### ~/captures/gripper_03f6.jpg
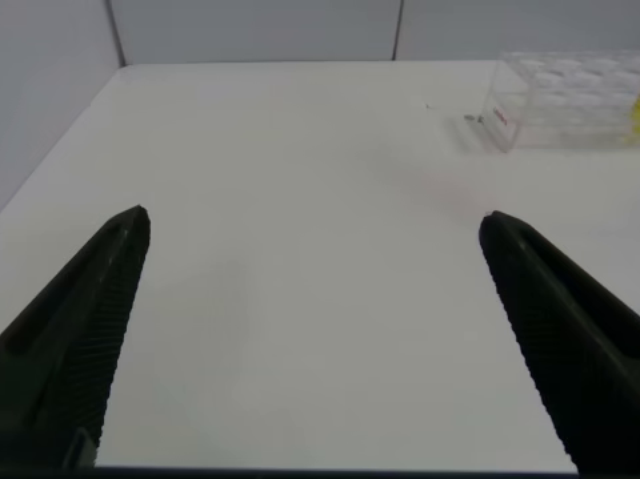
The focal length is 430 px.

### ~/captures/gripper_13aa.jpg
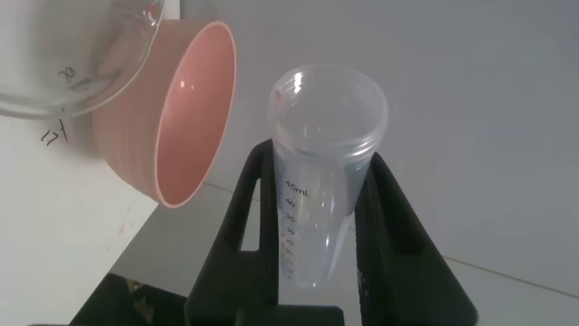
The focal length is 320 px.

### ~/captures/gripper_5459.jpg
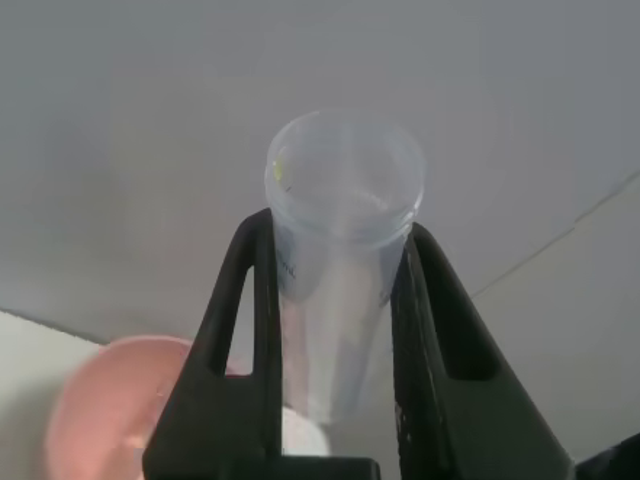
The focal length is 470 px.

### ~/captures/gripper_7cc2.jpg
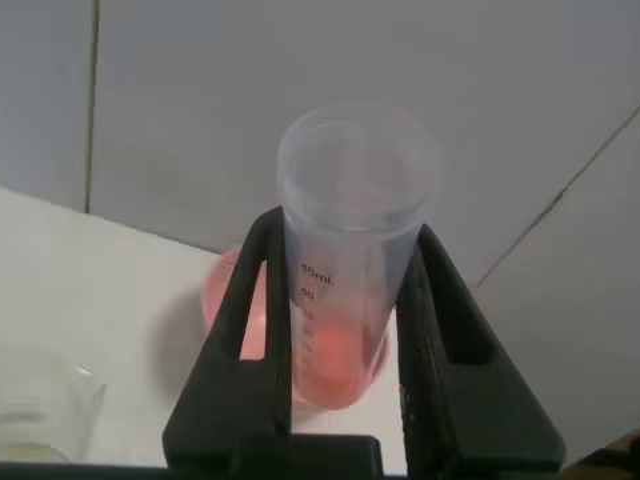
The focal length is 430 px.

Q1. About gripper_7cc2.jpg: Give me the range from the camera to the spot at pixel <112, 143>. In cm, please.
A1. 36 centimeters, roughly.

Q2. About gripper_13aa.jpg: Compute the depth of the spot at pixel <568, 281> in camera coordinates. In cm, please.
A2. Somewhere near 45 centimeters.

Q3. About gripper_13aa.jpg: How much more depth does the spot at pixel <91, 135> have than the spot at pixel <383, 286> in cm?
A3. About 16 centimeters further away.

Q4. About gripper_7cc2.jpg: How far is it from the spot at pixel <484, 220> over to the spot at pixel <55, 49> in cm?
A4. Estimated: 38 centimeters.

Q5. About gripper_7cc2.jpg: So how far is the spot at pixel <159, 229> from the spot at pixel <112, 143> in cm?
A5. ~9 centimeters

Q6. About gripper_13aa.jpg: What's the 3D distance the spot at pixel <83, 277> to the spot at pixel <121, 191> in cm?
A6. The distance is about 8 centimeters.

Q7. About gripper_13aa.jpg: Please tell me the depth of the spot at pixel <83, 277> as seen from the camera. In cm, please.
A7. Approximately 28 centimeters.

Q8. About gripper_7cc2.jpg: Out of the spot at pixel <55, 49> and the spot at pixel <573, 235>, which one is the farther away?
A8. The spot at pixel <573, 235>.

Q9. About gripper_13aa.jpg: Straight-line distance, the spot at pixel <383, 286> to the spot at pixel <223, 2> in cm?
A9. Close to 30 centimeters.

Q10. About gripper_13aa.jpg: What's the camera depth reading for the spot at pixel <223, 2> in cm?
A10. About 30 centimeters.

